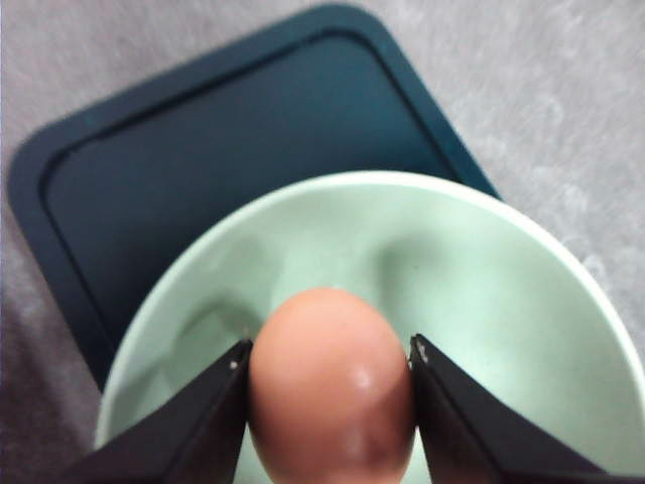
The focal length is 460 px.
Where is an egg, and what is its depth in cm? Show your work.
Position in the image: (333, 403)
Edges: (249, 386), (411, 386)
Size in the image = 411 - 249 = 162 px
True size ~ 3.8 cm
Distance from the camera = focal length * true size / size in the image = 460 * 3.8 / 162 = 10.8 cm
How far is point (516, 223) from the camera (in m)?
0.126
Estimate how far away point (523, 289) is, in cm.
13.8
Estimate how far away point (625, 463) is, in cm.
11.5
